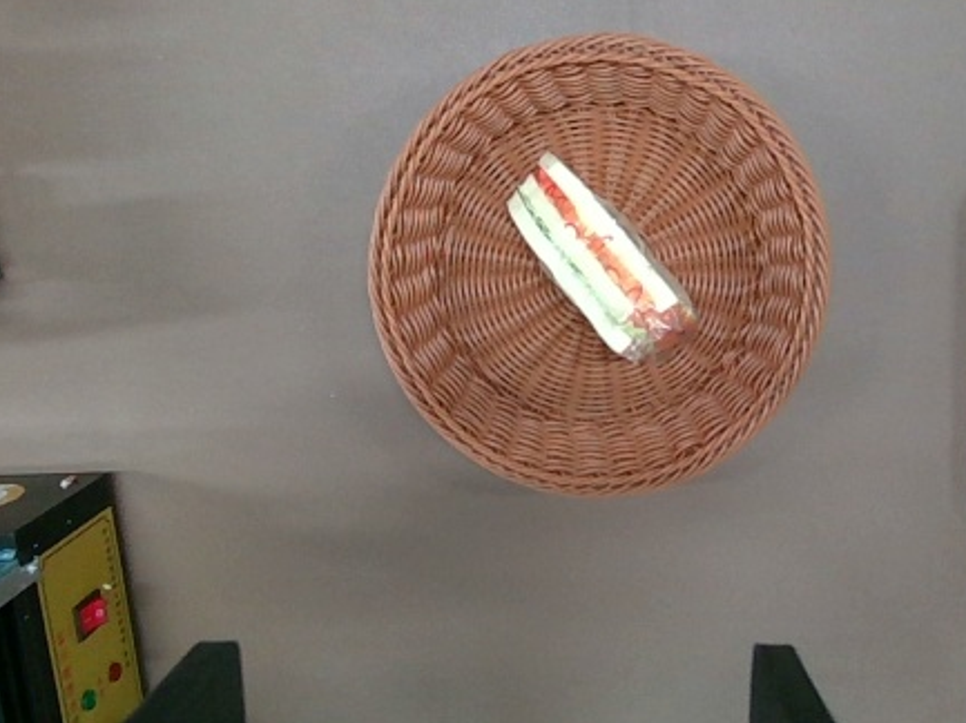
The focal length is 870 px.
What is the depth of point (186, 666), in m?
0.136
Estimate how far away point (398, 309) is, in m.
0.567
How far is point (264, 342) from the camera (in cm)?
61.8
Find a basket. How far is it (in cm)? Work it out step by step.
Pixel: (451, 346)
Edges: (369, 264), (828, 264)
Size in pixels = 828 − 369 = 459 px
Real size ≈ 29.2 cm
Distance = focal length × real size / size in pixels = 870 × 29.2 / 459 = 55.3 cm
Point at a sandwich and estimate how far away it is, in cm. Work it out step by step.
Pixel: (601, 259)
Edges: (560, 286), (631, 228)
Size in pixels = √((631 − 560)² + (286 − 228)²) = 92 px
Real size ≈ 5.4 cm
Distance = focal length × real size / size in pixels = 870 × 5.4 / 92 = 51.1 cm
